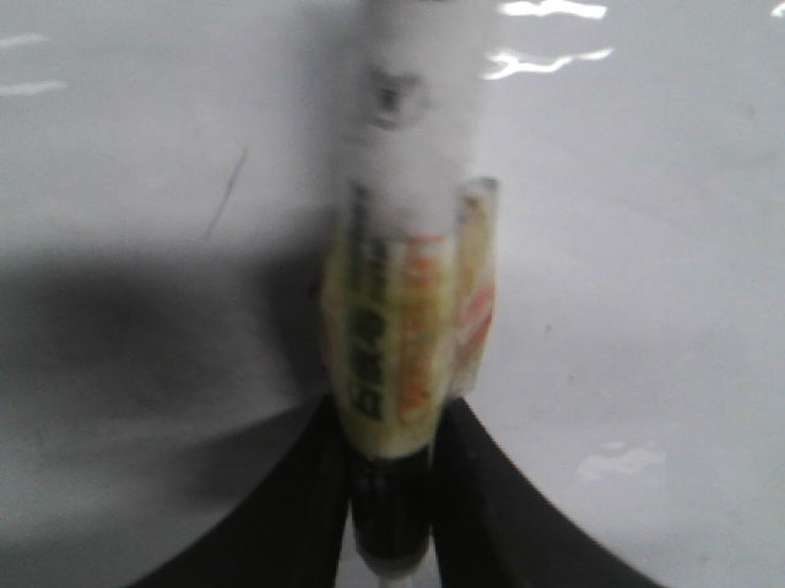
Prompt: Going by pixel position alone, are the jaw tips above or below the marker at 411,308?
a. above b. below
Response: b. below

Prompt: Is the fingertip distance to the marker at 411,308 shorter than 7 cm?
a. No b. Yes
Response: b. Yes

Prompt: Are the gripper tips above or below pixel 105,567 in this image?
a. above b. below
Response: a. above

